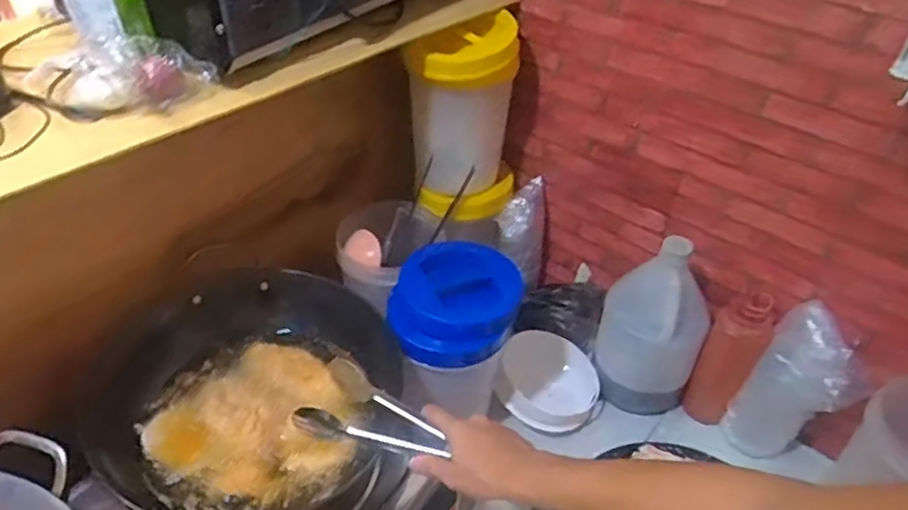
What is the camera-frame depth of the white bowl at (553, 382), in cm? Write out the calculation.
Edges: (494, 386), (600, 386)
Real size parallel to the image plane ≈ 15.9 cm
Apparent size = 600 - 494 = 106 px
Focal length ≈ 670 px
Depth = focal length × real size / apparent size = 670 × 15.9 / 106 = 100.5 cm
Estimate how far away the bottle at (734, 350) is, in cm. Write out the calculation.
Edges: (757, 292), (703, 423)
Real size parallel to the image plane ≈ 19.6 cm
Apparent size = √((757 - 703)² + (423 - 292)²) = 142 px
Depth = focal length × real size / apparent size = 670 × 19.6 / 142 = 92.5 cm
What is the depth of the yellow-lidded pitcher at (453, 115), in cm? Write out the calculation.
Edges: (459, 23), (480, 218)
Real size parallel to the image plane ≈ 28.9 cm
Apparent size = √((480 - 459)² + (218 - 23)²) = 196 px
Depth = focal length × real size / apparent size = 670 × 28.9 / 196 = 98.8 cm
